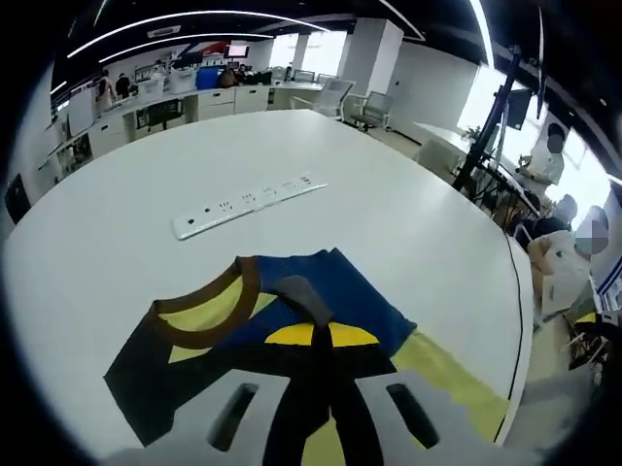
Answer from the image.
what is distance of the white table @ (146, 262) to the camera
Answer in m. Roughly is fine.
0.20 m
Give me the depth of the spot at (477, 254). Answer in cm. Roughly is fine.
35 cm
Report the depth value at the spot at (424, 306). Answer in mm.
240 mm
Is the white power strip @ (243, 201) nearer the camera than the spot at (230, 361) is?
nope
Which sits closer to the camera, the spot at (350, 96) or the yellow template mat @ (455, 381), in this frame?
the yellow template mat @ (455, 381)
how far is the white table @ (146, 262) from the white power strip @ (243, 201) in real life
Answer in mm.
185 mm
